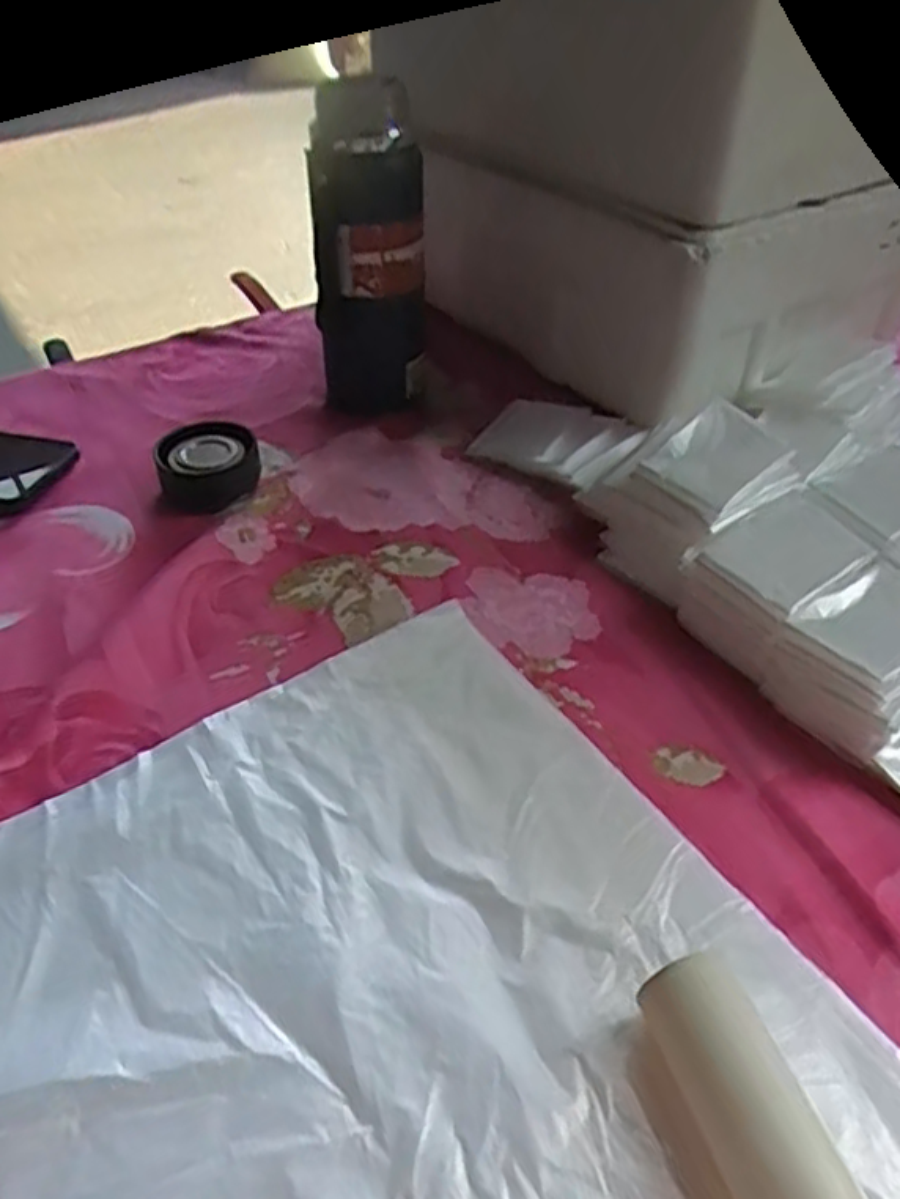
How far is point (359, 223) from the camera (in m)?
0.630
